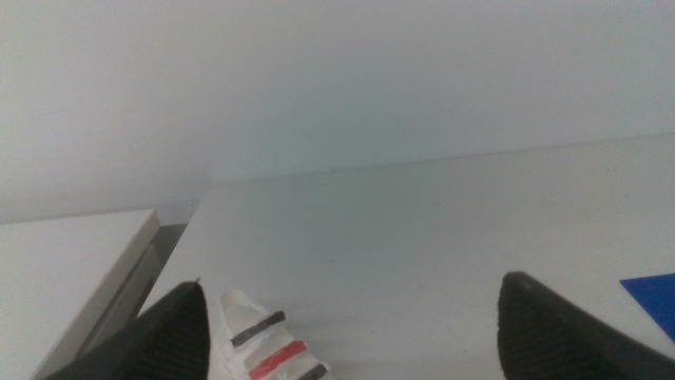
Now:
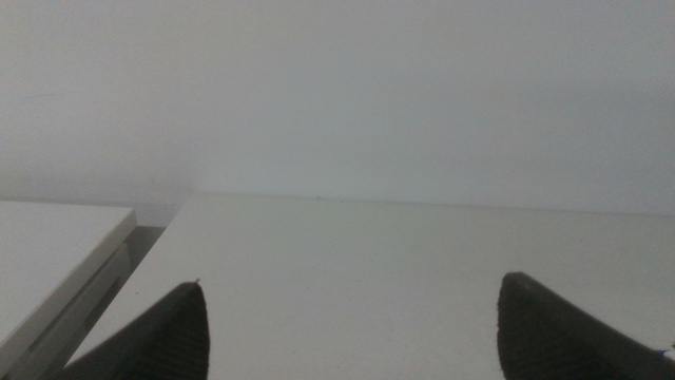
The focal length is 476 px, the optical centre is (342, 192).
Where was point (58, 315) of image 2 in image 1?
[97, 322]
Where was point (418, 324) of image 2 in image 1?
[446, 279]
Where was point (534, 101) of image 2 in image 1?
[538, 34]
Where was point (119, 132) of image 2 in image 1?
[127, 137]
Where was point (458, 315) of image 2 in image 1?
[486, 264]
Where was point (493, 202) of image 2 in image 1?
[511, 146]
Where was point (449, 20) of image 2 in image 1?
out of view
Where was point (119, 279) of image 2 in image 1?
[152, 279]
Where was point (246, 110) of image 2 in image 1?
[245, 94]
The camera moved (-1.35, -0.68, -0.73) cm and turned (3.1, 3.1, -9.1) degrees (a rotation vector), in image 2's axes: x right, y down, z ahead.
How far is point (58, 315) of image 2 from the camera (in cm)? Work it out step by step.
Match in image 1: (97, 322)
Lens distortion: small
With the camera's turn undone = (97, 322) rotated by (-3.1, -3.1, 9.1) degrees = (39, 310)
Parallax in x = 39 - 58 = -19 px
Pixels from centre = 39 - 342 = -303 px
Depth = (focal length * move right - pixels from centre * move ahead) / parallax = (476 * (-1.35) - (-303) * (-0.73)) / (-19) = (-642.6 - 221.19) / (-19) = -863.79 / (-19) = 45.5 cm
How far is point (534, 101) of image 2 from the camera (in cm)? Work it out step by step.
Match in image 1: (538, 34)
Lens distortion: small
With the camera's turn undone = (538, 34) rotated by (-3.1, -3.1, 9.1) degrees = (526, 95)
Parallax in x = 526 - 534 = -8 px, too small to triangulate
Estimated depth ≈ 60.6 cm
